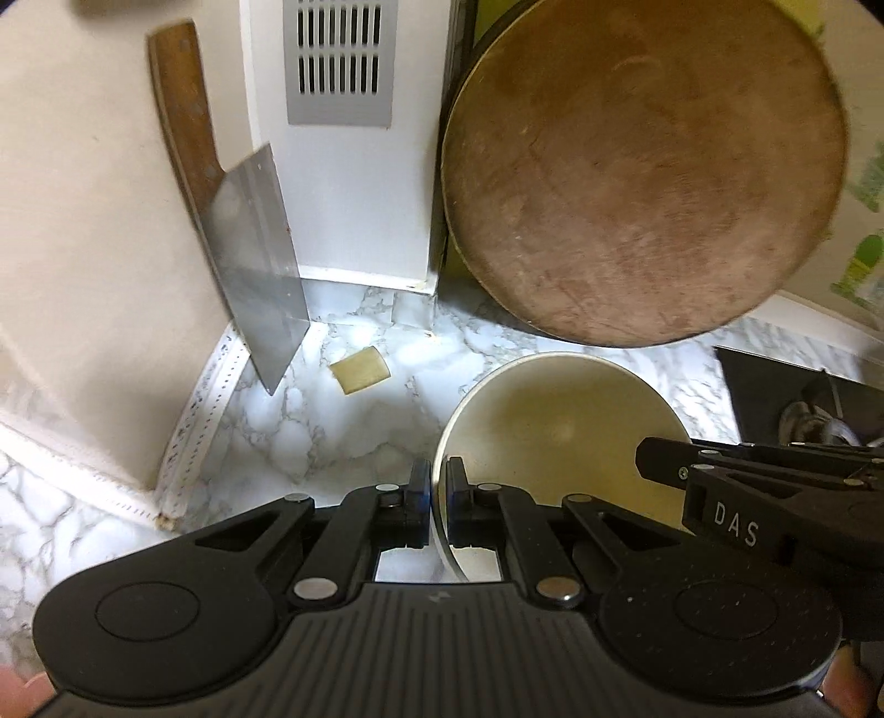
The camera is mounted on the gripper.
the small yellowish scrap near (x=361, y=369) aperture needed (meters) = 0.046
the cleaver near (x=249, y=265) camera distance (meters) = 0.277
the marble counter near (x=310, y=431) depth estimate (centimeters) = 33.1
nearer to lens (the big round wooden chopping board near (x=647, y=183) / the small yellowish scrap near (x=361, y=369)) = big round wooden chopping board
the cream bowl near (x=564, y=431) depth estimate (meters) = 0.195
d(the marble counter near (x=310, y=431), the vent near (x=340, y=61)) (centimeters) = 28.7
